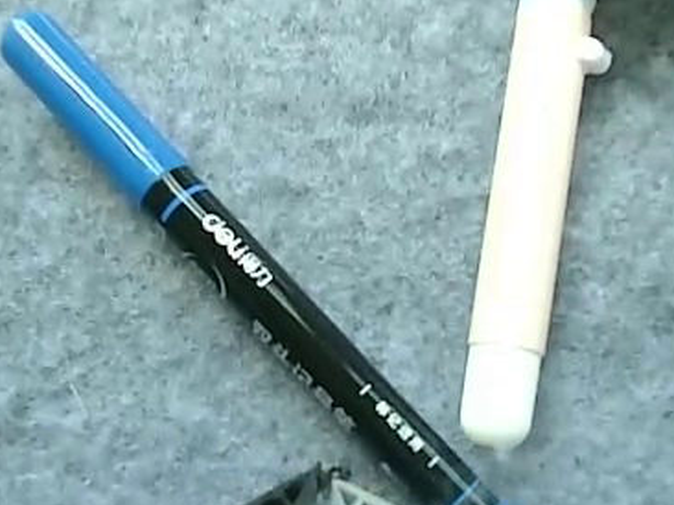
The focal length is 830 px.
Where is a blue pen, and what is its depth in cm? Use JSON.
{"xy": [151, 172], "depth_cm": 14.0}
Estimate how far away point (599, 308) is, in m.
0.137
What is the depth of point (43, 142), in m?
0.155
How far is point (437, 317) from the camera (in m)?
0.140
